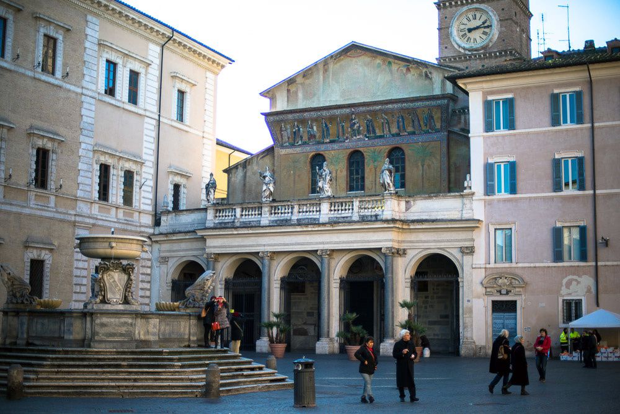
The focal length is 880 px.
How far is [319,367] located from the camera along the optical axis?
90.8 feet

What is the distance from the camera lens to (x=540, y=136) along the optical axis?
110ft

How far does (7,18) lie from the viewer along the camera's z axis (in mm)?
32438

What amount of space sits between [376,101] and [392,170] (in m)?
4.64

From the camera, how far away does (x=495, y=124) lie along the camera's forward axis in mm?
34531

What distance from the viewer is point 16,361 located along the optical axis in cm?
1892

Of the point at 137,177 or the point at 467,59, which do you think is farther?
the point at 467,59

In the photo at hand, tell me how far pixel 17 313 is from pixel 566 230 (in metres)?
20.6

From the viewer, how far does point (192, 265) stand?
4141 cm

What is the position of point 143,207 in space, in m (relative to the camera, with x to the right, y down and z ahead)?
(-7.40, 0.04, 39.19)

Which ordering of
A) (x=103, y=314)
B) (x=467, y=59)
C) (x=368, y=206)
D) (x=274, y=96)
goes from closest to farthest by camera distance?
(x=103, y=314) → (x=368, y=206) → (x=274, y=96) → (x=467, y=59)

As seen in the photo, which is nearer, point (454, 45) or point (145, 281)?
point (145, 281)

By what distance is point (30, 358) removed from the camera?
1895 centimetres

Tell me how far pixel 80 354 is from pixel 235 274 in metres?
23.4

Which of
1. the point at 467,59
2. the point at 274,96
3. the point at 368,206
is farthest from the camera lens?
the point at 467,59

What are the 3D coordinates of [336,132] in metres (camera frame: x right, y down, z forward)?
(1.20, -3.37, 40.12)

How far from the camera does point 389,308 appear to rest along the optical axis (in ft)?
113

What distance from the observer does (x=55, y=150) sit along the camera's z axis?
112ft

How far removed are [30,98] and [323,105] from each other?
13371 millimetres

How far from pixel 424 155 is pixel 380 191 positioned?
2.51m

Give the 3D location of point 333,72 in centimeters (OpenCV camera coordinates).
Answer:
(107, -620, 4056)

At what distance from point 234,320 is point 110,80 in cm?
1397
